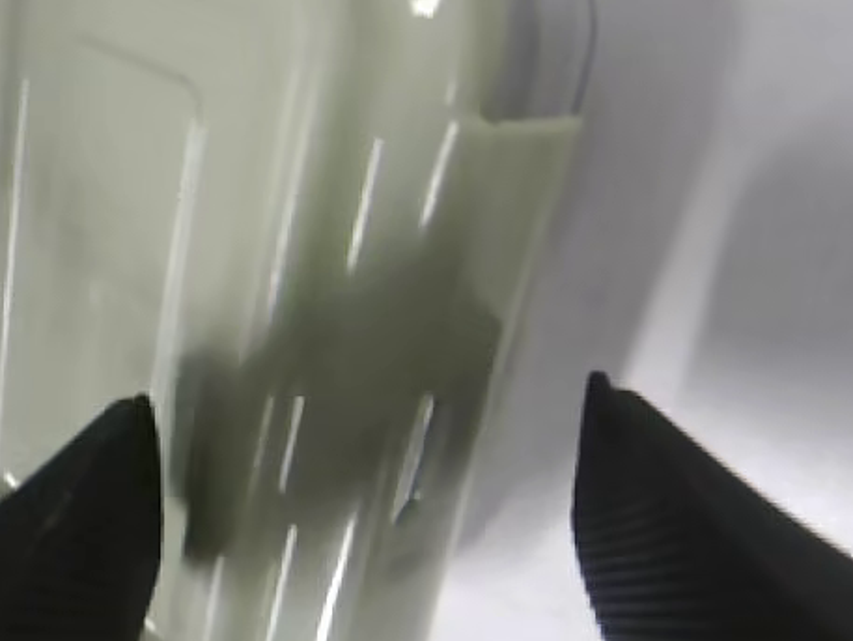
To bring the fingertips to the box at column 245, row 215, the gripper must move 0.02 metres left, 0.03 metres up and 0.01 metres forward.
